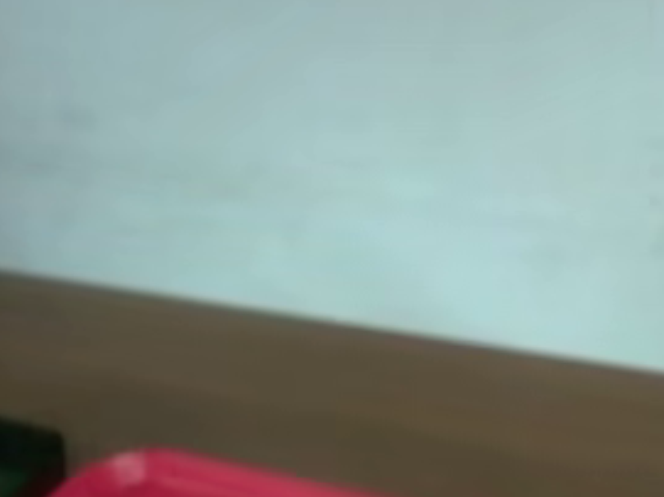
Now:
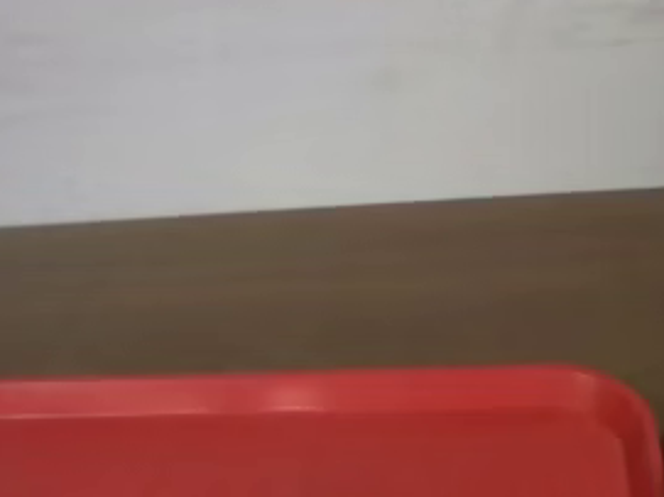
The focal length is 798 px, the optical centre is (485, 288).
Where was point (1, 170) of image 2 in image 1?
[220, 256]
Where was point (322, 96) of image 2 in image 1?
[492, 256]
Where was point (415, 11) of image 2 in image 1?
[586, 207]
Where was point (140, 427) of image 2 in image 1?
out of view
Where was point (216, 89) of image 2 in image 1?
[408, 233]
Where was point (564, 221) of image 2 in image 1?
out of view
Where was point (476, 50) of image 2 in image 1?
[630, 247]
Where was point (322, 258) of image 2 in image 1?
[467, 395]
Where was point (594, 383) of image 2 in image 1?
out of view
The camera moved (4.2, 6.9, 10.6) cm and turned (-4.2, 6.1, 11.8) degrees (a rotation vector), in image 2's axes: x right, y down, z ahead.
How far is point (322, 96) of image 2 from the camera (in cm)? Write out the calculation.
Match in image 1: (492, 256)
Lens distortion: small
Without the rotation = (492, 256) rotated by (4.2, -6.1, -11.8) degrees = (394, 205)
Parallax in y = 205 - 96 = 109 px
Pixels from centre = 205 - 288 = -83 px
Depth = (focal length * move down - pixels from centre * move ahead) / parallax = (798 * 6.9 - (-83) * 10.6) / 109 = (5506.2 - (-879.8)) / 109 = 6386 / 109 = 58.6 cm
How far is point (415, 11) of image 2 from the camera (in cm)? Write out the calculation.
Match in image 1: (586, 207)
Lens distortion: small
Without the rotation = (586, 207) rotated by (4.2, -6.1, -11.8) degrees = (477, 138)
Parallax in y = 138 - 11 = 127 px
Pixels from centre = 138 - 288 = -150 px
Depth = (focal length * move down - pixels from centre * move ahead) / parallax = (798 * 6.9 - (-150) * 10.6) / 127 = (5506.2 - (-1590)) / 127 = 7096.2 / 127 = 55.9 cm
